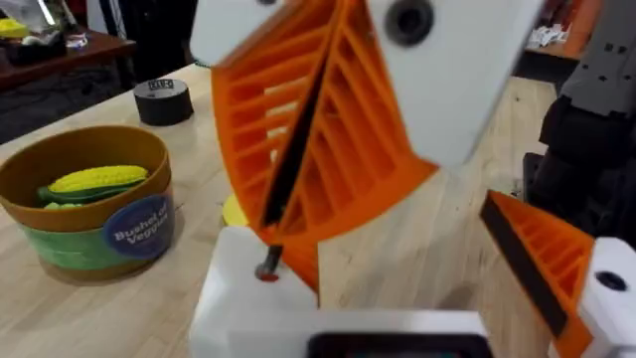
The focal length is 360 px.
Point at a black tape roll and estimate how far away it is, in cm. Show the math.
Pixel: (162, 94)
Edges: (138, 108), (189, 96)
Apparent span = sqrt((189 - 138)^2 + (108 - 96)^2) = 52 px
Actual span: about 8.1 cm
Depth = focal length * actual span / apparent span = 360 * 8.1 / 52 = 56.1 cm
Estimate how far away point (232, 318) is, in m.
0.086
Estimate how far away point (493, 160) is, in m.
0.548
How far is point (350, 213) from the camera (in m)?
0.120
